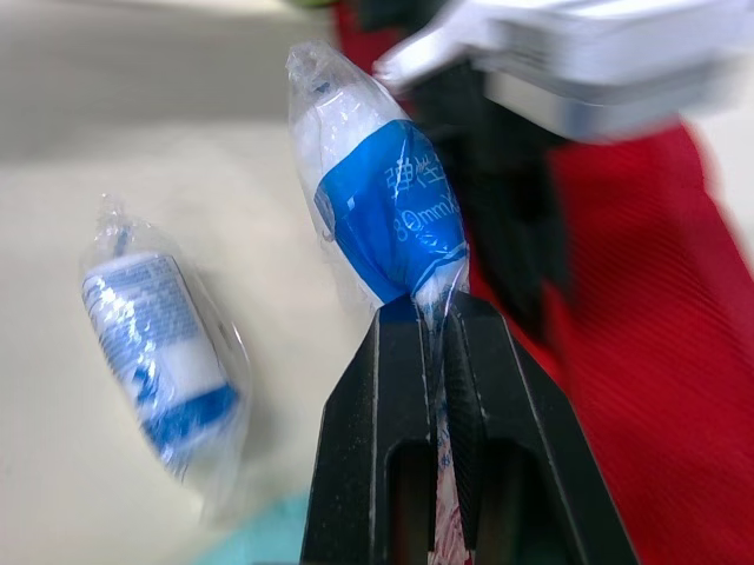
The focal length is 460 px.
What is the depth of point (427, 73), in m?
0.126
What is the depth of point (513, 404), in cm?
6.3
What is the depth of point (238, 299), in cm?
20.8
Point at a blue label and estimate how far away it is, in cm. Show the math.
Location: (385, 200)
Edges: (341, 247), (445, 178)
Apparent size = √((445 − 341)² + (247 − 178)²) = 125 px
True size ≈ 2.7 cm
Distance from the camera = focal length × true size ÷ apparent size = 460 × 2.7 ÷ 125 = 9.9 cm
